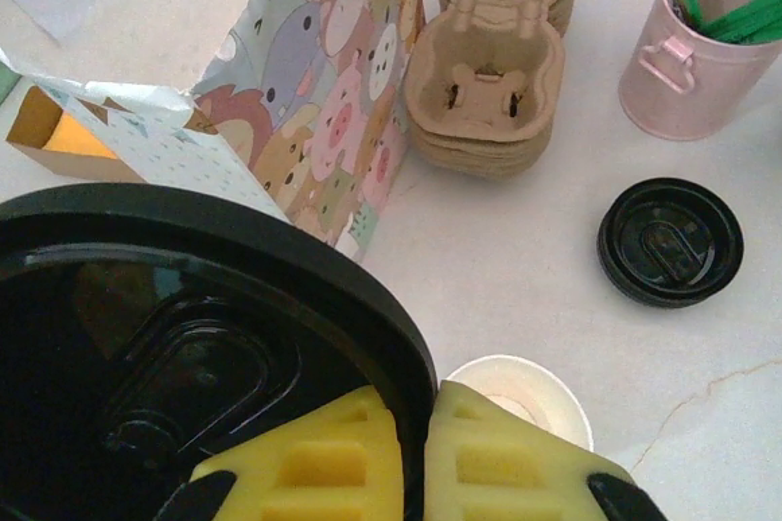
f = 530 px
[request] Check whether the round black lid near (670, 247) measures more than 4 cm from side to side. (Y/N)
[reply] Y
[request] Give the depth of the cup near (685, 81) relative to the camera.
[reply] 36.6 cm
[request] How far off is the cup near (685, 81) from the round black lid near (670, 247)?
[reply] 11.6 cm
